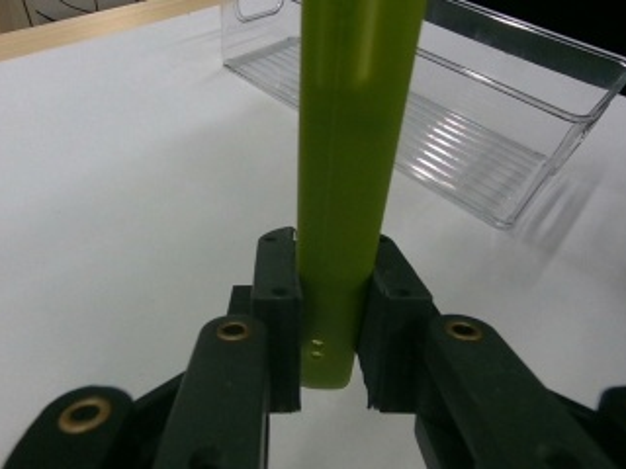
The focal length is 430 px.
I need to know which of the surface at (400, 337) and the bin located at (499, 126) is farther from the camera. Answer: It would be the bin located at (499, 126).
Which one is closer to the lens, the surface at (104, 153) or the case located at (349, 147), in this image? Answer: The case located at (349, 147) is in front.
What's the depth of the surface at (374, 194) in this frame? I need it in centimetres. Answer: That's 7.5 cm.
What is the depth value of the surface at (312, 446)? I need it in centimetres. Answer: Estimated at 16.1 cm.
